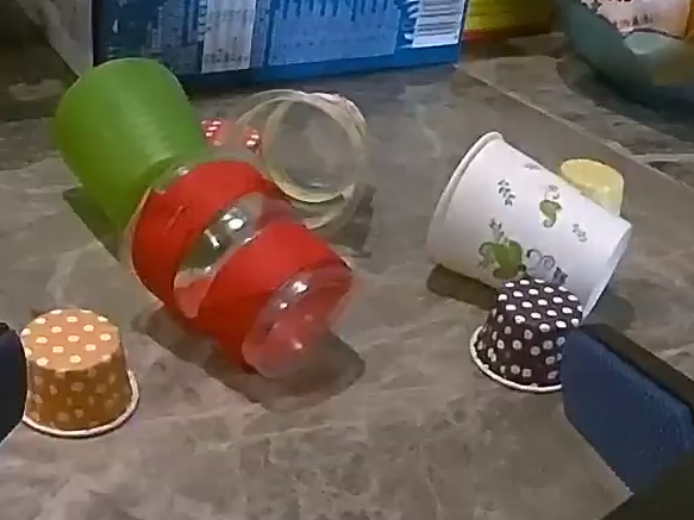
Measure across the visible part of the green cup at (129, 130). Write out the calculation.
True span ~ 6.7 cm
Edges: (74, 174), (182, 90)
Span in the image = sqrt((182 - 74)**2 + (174 - 90)**2) = 137 px
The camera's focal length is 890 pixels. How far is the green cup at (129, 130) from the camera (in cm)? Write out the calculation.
Depth = focal length * true span / span in the image = 890 * 6.7 / 137 = 43.5 cm
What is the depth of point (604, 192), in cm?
46.7
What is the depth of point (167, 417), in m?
0.316
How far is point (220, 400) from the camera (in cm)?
32.9
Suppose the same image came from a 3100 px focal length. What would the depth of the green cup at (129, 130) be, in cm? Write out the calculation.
Depth = focal length * true span / span in the image = 3100 * 6.7 / 137 = 151.6 cm
